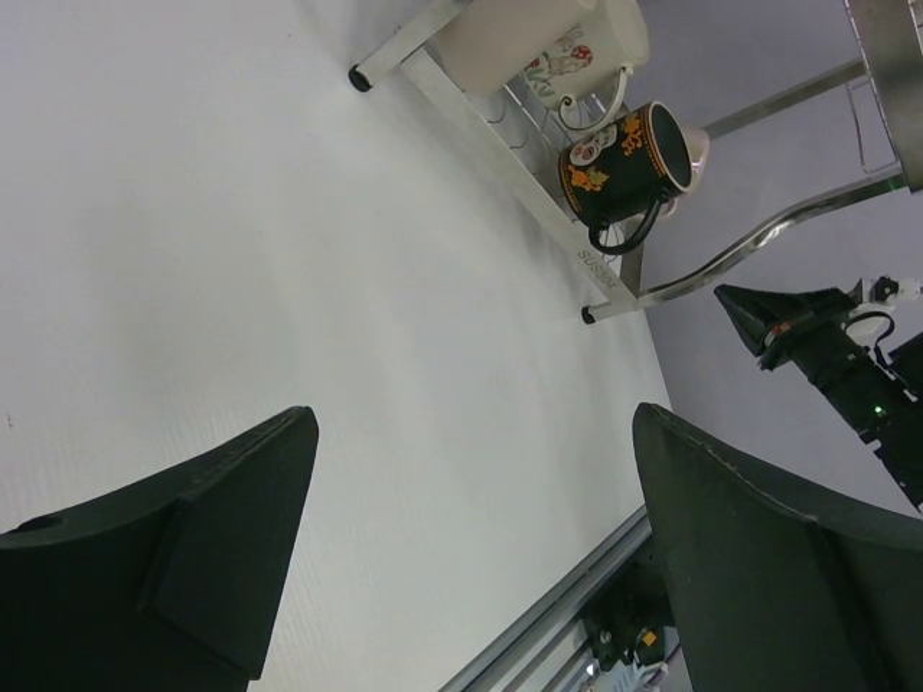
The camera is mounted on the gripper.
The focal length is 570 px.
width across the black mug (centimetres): 13.8
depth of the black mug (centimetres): 58.3
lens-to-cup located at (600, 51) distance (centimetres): 57.1
